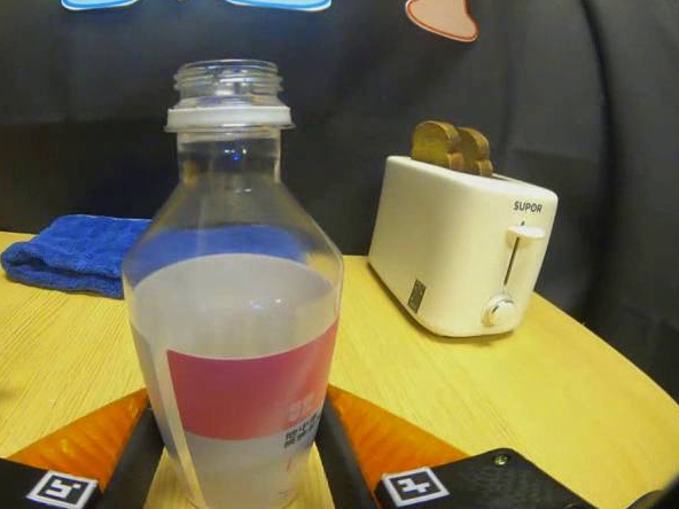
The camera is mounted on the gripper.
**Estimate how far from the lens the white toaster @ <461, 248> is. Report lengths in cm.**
29.2 centimetres

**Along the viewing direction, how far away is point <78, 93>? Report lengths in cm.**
30.9 centimetres

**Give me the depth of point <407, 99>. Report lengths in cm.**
45.6 centimetres

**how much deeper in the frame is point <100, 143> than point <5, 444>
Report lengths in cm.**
23.9 centimetres

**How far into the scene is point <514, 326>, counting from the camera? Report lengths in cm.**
33.6 centimetres

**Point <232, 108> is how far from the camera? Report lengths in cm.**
7.4 centimetres

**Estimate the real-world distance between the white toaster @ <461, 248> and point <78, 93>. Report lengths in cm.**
45.5 centimetres

